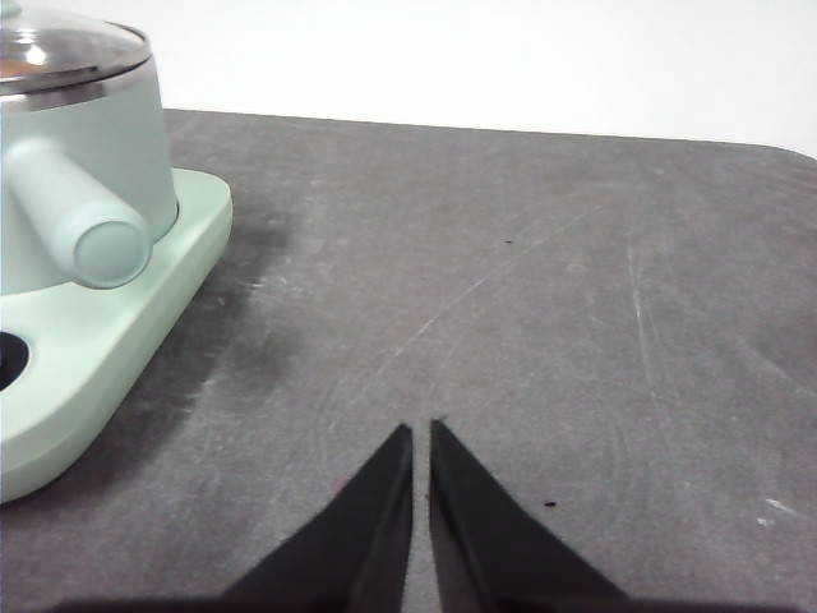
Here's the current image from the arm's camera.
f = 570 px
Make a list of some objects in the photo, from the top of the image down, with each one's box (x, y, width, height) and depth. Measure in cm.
1. mint green pot: [0, 0, 177, 295]; 20.4 cm
2. mint green toy stove: [0, 169, 232, 333]; 23.2 cm

